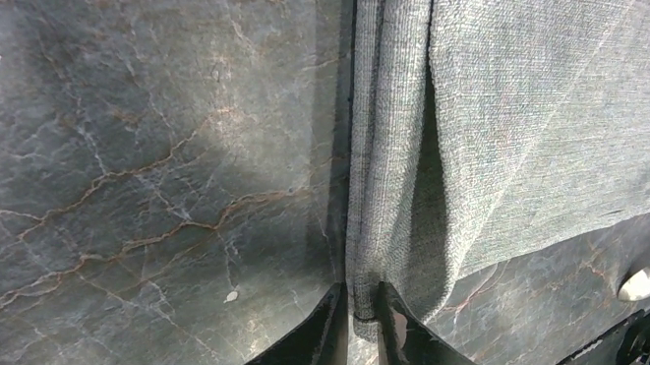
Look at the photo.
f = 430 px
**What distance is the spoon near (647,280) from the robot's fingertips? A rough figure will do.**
Approx. 0.30 metres.

